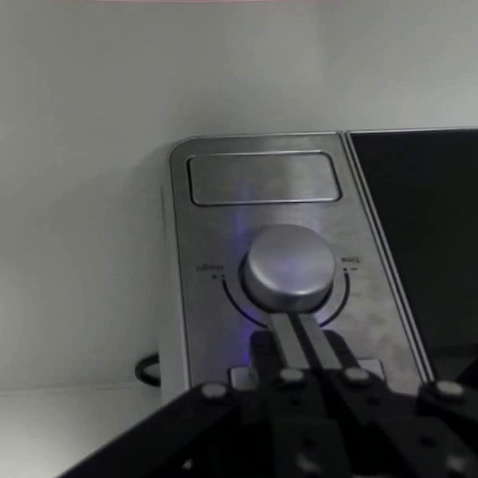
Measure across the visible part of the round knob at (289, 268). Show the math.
Actual size ≈ 3.1 cm
Opposite edges: (242, 268), (334, 268)
Size in pixels = 334 - 242 = 92 px
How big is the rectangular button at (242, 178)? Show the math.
Actual size ≈ 5.9 cm
Opposite edges: (190, 180), (335, 176)
Size in pixels = sqrt((335 - 190)^2 + (180 - 176)^2) = 145 px
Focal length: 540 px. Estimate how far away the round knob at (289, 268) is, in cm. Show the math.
Depth = focal length * actual size / size in pixels = 540 * 3.1 / 92 = 18.2 cm
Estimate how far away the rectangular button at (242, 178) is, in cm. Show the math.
Depth = focal length * actual size / size in pixels = 540 * 5.9 / 145 = 22.0 cm
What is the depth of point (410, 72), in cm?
22.5
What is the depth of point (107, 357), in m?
0.428
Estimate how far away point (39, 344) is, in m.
0.401
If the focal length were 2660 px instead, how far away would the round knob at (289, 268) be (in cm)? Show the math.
Depth = focal length * actual size / size in pixels = 2660 * 3.1 / 92 = 89.6 cm
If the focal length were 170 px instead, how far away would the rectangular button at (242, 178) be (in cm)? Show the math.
Depth = focal length * actual size / size in pixels = 170 * 5.9 / 145 = 6.9 cm
